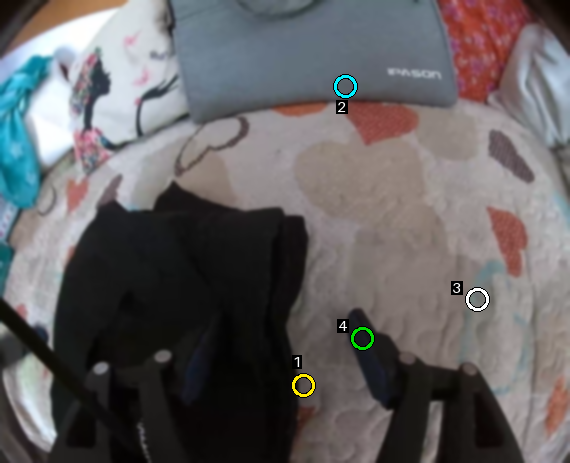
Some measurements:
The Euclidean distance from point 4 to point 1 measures 0.051 m.
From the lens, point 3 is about 0.111 m away.
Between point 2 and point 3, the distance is 0.263 m.
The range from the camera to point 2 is 0.236 m.
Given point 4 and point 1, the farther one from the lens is point 1.
